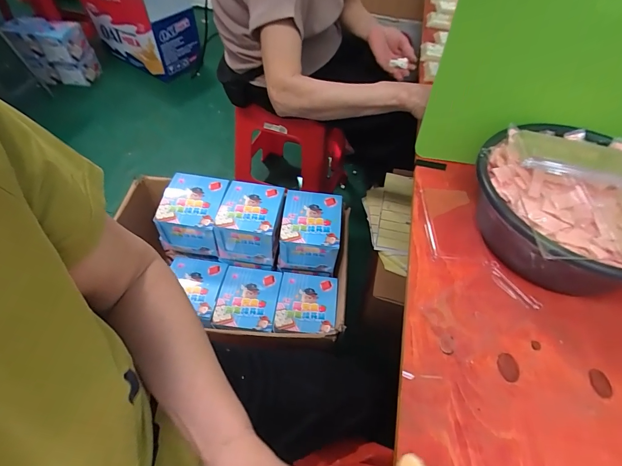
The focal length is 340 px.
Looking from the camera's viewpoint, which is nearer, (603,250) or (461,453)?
(461,453)

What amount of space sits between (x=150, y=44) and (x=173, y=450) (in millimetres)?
1961

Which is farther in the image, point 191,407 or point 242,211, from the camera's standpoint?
point 242,211

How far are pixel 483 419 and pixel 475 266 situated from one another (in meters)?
0.190

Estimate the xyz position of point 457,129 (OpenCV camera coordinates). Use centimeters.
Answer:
(32.0, -22.5, 74.7)

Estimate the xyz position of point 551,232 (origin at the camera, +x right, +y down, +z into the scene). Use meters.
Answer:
(0.286, -0.001, 0.407)

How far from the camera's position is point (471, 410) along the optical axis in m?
0.354

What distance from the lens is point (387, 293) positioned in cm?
87.4

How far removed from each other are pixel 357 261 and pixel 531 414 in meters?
0.979

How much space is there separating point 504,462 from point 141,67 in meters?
2.190

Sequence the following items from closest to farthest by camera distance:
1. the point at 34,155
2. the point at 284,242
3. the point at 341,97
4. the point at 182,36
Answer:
the point at 34,155 → the point at 341,97 → the point at 284,242 → the point at 182,36

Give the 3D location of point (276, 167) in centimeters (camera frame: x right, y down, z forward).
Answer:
(-15.3, -29.3, 153.1)

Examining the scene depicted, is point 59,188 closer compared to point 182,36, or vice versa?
point 59,188

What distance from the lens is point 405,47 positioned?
792 millimetres

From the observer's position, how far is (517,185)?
440 mm

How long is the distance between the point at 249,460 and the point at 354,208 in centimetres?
120.6

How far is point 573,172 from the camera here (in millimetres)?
441

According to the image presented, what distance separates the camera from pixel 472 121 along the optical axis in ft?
2.272

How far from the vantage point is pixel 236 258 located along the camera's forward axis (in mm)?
894

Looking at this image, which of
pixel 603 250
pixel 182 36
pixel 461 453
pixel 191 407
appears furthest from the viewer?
pixel 182 36

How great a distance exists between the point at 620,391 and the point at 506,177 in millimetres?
272

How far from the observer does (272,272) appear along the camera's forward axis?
35.24 inches

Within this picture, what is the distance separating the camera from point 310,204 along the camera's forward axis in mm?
867
